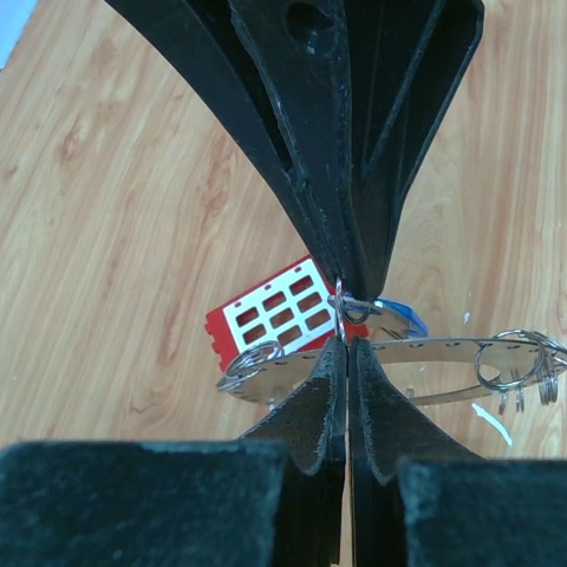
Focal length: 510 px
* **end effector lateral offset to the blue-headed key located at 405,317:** 2 centimeters to the right.
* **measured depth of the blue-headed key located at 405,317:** 16 centimeters.
